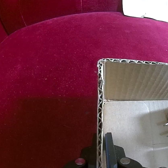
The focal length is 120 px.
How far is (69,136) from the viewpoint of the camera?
0.555 ft

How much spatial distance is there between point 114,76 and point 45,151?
14.6cm

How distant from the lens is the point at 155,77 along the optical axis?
0.131m

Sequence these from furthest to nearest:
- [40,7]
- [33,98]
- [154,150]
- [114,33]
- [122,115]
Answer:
[40,7] > [114,33] > [33,98] > [122,115] > [154,150]

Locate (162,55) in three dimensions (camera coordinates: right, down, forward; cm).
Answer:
(16.4, -6.8, 22.5)

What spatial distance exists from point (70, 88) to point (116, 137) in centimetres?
11.4

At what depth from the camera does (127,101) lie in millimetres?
171

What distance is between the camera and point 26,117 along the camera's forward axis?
0.655ft

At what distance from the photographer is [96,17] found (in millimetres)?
352

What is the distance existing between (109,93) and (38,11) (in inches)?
15.70

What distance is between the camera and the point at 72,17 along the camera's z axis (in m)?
0.376

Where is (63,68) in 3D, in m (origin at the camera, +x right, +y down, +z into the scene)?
(-0.042, -0.033, 0.245)

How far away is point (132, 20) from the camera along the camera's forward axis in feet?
1.043

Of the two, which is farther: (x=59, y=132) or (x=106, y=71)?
(x=59, y=132)

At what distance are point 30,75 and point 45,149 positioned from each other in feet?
0.518

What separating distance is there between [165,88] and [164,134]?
0.206 feet

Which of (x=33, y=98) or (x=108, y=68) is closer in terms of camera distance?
(x=108, y=68)

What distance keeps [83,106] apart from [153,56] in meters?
0.176

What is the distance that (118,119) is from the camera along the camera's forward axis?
15.9 cm

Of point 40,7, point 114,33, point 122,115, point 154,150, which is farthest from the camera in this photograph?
point 40,7

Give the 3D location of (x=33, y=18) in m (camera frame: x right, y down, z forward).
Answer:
(-0.196, -0.252, 0.397)

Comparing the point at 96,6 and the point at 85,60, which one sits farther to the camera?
the point at 96,6

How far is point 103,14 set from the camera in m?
0.360
